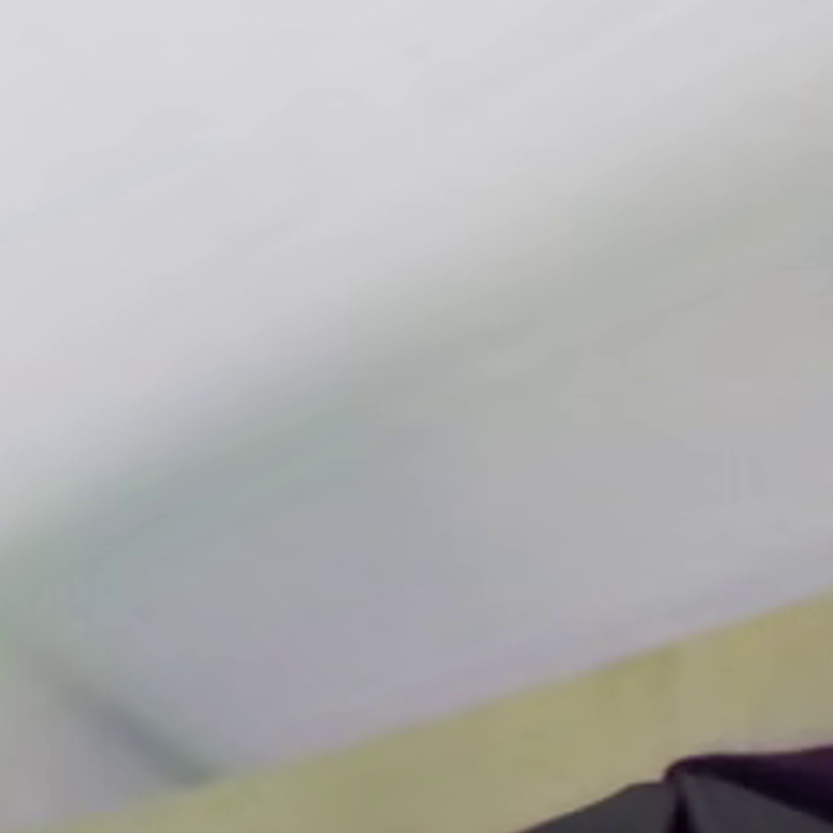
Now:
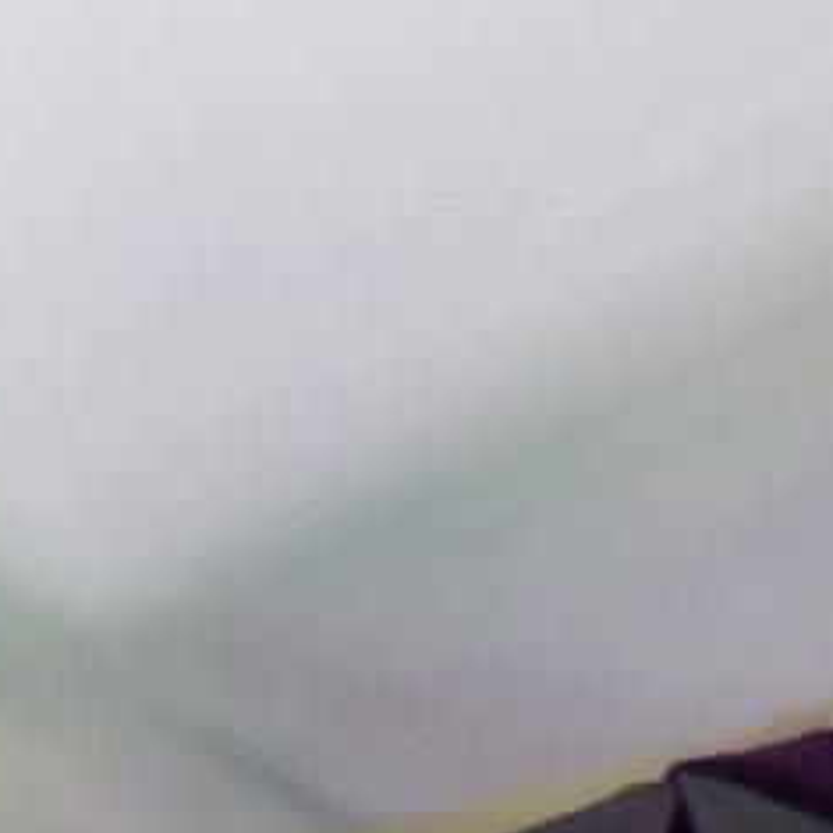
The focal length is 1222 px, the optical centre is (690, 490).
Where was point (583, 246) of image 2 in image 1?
[444, 167]
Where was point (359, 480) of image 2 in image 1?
[223, 410]
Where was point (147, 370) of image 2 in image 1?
[21, 291]
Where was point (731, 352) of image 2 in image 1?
[589, 281]
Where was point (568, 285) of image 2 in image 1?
[429, 207]
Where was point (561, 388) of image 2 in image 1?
[421, 315]
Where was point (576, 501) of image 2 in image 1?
[435, 436]
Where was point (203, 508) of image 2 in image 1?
[72, 439]
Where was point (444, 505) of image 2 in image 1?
[306, 438]
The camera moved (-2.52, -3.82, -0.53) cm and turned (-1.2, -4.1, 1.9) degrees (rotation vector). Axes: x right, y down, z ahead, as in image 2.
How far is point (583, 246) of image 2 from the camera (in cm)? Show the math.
Match in image 1: (444, 167)
Lens distortion: too large to triangulate
Depth ≈ 46.2 cm
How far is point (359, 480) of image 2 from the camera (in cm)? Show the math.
Match in image 1: (223, 410)
Lens distortion: too large to triangulate
Depth ≈ 56.4 cm
